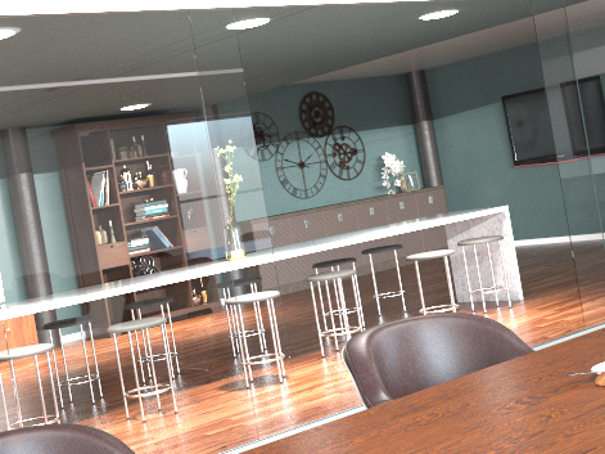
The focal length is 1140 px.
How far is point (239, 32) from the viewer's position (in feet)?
21.8

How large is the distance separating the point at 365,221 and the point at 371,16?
5.95 m

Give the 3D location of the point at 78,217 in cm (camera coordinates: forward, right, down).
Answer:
(422, -84, -3)

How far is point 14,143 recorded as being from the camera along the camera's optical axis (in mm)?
4077

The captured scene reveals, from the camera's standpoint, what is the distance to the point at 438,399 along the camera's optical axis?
6.26 ft

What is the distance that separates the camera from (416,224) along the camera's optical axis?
7844mm

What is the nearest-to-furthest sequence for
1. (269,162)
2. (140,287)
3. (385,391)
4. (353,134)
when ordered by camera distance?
(385,391)
(140,287)
(269,162)
(353,134)

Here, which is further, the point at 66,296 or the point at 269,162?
the point at 269,162

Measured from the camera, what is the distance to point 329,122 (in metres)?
13.0

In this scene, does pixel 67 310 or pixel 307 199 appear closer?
pixel 67 310

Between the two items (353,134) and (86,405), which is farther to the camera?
(353,134)

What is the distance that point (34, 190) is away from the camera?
4110mm

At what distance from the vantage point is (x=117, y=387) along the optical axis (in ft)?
14.0

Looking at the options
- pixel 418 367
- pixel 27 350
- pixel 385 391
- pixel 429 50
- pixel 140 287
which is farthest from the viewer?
pixel 429 50

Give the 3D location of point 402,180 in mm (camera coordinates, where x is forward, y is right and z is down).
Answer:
(13516, 1177, -549)

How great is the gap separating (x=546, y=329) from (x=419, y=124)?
7.08 meters

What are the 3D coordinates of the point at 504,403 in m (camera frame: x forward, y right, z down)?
(1.80, 0.31, 0.27)

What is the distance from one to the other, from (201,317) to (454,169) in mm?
9542

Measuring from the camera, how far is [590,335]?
7.53 feet

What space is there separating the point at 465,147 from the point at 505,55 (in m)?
1.23

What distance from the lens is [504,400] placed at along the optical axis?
5.97ft

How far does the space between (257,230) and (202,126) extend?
50cm

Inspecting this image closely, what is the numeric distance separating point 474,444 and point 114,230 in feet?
9.57
